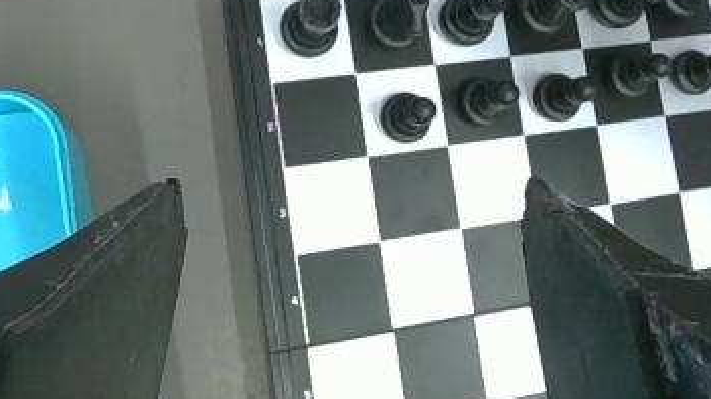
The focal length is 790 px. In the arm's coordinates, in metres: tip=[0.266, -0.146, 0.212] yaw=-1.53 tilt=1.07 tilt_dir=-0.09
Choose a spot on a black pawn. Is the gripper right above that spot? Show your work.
Black pawn: pixel (408, 114)
Spot straight below the gripper: (253, 228)
Offset right in the image ≈ 0.061 m
Offset up in the image ≈ 0.046 m
Image right, in the arm's axes = (cos(yaw), sin(yaw)) = (cos(-1.53), sin(-1.53)) = (0.041, -0.999)
Image up, in the arm's axes = (-sin(yaw), cos(yaw)) = (0.999, 0.041)
Move = offset right × image right + offset up × image up = 0.061 × (0.041, -0.999) + 0.046 × (0.999, 0.041) = (0.048, -0.059) m
Target = tip + move = (0.266, -0.146) + (0.048, -0.059) = (0.314, -0.205) m
Length of the move = √(0.048² + (-0.059)²) = 0.076 m
Lined up (within 0.02 m)? 0.076 ≥ 0.02, so no
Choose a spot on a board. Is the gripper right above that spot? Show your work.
Board: pixel (408, 383)
Spot straight below the gripper: (253, 228)
Offset right in the image ≈ 0.064 m
Offset up in the image ≈ -0.063 m
Image right, in the arm's axes = (cos(yaw), sin(yaw)) = (cos(-1.53), sin(-1.53)) = (0.041, -0.999)
Image up, in the arm's axes = (-sin(yaw), cos(yaw)) = (0.999, 0.041)
Move = offset right × image right + offset up × image up = 0.064 × (0.041, -0.999) + (-0.063) × (0.999, 0.041) = (-0.060, -0.067) m
Target = tip + move = (0.266, -0.146) + (-0.060, -0.067) = (0.206, -0.213) m
Length of the move = √((-0.060)² + (-0.067)²) = 0.090 m
Lined up (within 0.02 m)? 0.090 ≥ 0.02, so no
